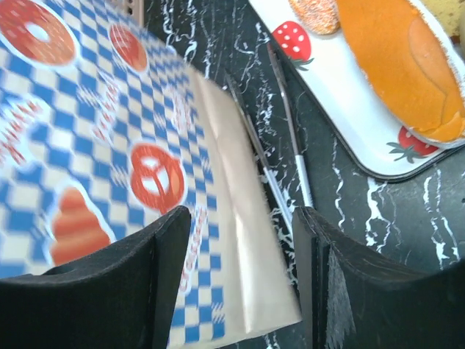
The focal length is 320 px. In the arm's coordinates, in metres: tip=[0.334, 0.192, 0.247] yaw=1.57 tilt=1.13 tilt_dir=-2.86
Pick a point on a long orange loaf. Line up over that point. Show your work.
Long orange loaf: pixel (419, 74)
Spot straight below the gripper: (354, 223)
Gap right in the picture ≈ 0.078 m
Gap up in the picture ≈ 0.127 m
Picture right, in the arm's axes = (cos(yaw), sin(yaw)) = (cos(1.57), sin(1.57)) = (0.001, 1.000)
Picture up, in the arm's axes = (-sin(yaw), cos(yaw)) = (-1.000, 0.001)
Move = gap right · picture right + gap up · picture up = 0.078 · (0.001, 1.000) + 0.127 · (-1.000, 0.001) = (-0.127, 0.078) m
Goal = tip + move = (0.334, 0.192) + (-0.127, 0.078) = (0.207, 0.270) m
Distance to move = √((-0.127)² + 0.078²) = 0.149 m
Lined up to begin with (within 0.02 m)? 0.149 ≥ 0.02, so no
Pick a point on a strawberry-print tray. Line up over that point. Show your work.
Strawberry-print tray: pixel (393, 155)
Spot straight below the gripper: (354, 223)
Gap right in the picture ≈ 0.045 m
Gap up in the picture ≈ 0.069 m
Picture right, in the arm's axes = (cos(yaw), sin(yaw)) = (cos(1.57), sin(1.57)) = (0.001, 1.000)
Picture up, in the arm's axes = (-sin(yaw), cos(yaw)) = (-1.000, 0.001)
Move = gap right · picture right + gap up · picture up = 0.045 · (0.001, 1.000) + 0.069 · (-1.000, 0.001) = (-0.069, 0.045) m
Goal = tip + move = (0.334, 0.192) + (-0.069, 0.045) = (0.265, 0.237) m
Distance to move = √((-0.069)² + 0.045²) = 0.082 m
Lined up to begin with (within 0.02 m)? 0.082 ≥ 0.02, so no
